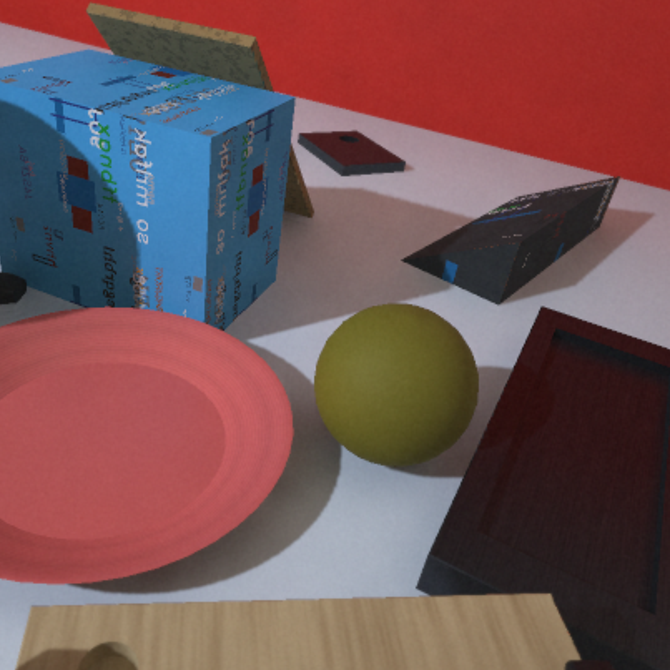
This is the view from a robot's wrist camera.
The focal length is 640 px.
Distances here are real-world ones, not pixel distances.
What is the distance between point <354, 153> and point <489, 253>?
roughly 19.4 centimetres
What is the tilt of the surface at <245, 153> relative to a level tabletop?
roughly 90°
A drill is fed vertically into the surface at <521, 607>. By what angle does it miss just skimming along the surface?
roughly 90°
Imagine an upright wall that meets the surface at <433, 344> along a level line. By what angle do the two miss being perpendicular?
roughly 25°
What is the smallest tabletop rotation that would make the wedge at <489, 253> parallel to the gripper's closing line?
roughly 50°
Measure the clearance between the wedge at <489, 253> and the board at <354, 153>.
roughly 7.9 centimetres
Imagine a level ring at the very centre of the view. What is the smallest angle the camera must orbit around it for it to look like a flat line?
roughly 34°
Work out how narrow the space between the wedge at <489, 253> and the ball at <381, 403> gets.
roughly 10.6 centimetres
